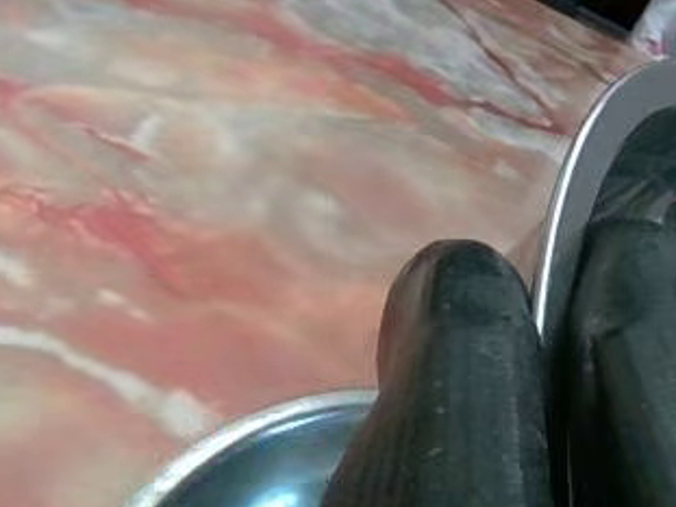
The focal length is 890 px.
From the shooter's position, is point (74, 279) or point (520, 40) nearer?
point (74, 279)

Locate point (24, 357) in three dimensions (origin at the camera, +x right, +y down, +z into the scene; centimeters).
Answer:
(-8.0, 2.7, 24.5)

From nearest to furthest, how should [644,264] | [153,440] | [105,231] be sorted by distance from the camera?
[644,264] → [153,440] → [105,231]

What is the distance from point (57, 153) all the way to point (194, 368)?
104 mm

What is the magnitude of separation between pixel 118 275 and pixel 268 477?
10.0 cm

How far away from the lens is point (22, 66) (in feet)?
1.17

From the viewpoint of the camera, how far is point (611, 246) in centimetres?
9.1

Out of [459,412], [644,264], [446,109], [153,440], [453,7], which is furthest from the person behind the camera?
[453,7]

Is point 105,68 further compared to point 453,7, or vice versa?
point 453,7

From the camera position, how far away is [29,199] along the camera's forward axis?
0.30 meters

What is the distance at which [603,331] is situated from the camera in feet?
0.25

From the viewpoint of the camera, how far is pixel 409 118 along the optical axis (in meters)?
0.47

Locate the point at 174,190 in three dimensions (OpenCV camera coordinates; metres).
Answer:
(-0.058, -0.023, 0.332)

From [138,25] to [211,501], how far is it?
0.29 m

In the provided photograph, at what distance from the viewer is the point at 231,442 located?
0.693 feet

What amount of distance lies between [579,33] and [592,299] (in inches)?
30.77

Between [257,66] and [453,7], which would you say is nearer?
[257,66]

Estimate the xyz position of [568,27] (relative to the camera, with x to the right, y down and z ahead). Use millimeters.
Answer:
(220, -216, 814)

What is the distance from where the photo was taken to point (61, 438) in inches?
9.04

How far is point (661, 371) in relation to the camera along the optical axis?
6.7 cm

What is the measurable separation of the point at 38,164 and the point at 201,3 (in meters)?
0.20

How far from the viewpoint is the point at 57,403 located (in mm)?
238

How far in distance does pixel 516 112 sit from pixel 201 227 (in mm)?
294
